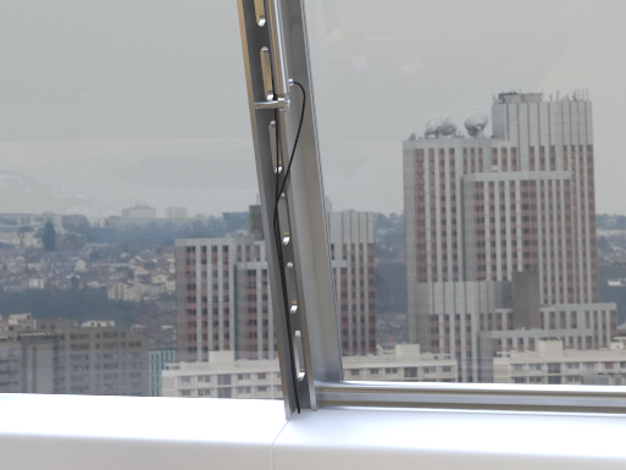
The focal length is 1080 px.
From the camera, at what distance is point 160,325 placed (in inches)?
192

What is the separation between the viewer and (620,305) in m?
4.26

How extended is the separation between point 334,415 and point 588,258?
3.89ft

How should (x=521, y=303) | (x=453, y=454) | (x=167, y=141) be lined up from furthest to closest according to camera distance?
(x=167, y=141)
(x=521, y=303)
(x=453, y=454)

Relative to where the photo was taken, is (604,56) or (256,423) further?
(256,423)

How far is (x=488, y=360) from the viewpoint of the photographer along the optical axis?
4.47m

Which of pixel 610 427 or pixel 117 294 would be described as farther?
pixel 117 294

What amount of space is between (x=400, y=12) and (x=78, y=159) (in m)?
1.59

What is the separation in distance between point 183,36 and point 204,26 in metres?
0.10

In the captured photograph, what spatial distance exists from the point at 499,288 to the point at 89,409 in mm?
1868

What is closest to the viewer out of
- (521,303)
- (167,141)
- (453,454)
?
(453,454)

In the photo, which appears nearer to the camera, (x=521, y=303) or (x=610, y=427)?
(x=610, y=427)

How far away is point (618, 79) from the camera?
4051mm

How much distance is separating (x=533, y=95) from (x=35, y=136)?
2.20m

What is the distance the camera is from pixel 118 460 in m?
4.45

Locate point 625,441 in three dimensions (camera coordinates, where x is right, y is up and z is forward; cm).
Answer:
(112, -74, 397)

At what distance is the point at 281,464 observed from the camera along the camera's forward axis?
4237 millimetres

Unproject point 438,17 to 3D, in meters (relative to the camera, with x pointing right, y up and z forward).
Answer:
(0.48, 0.84, 4.18)

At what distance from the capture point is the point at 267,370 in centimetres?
478

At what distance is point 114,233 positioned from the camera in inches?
191

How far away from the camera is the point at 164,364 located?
16.2 feet

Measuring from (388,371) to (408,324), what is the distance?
235 mm

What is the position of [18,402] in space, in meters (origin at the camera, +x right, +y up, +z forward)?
(-1.36, -0.77, 4.95)
